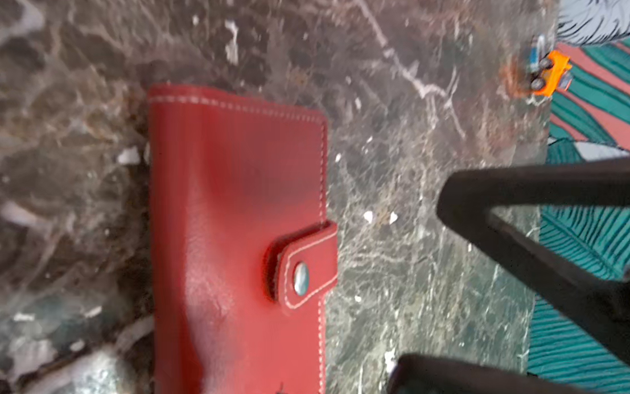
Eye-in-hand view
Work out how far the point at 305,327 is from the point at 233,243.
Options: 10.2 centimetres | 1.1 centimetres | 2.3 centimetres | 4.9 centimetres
4.9 centimetres

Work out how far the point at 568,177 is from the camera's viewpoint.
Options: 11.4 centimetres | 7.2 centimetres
11.4 centimetres

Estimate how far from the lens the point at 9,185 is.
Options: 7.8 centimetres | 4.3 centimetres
7.8 centimetres

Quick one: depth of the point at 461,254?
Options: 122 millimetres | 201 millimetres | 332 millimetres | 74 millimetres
332 millimetres

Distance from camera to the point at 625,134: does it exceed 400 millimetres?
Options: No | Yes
Yes

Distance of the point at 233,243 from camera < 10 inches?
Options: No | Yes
Yes

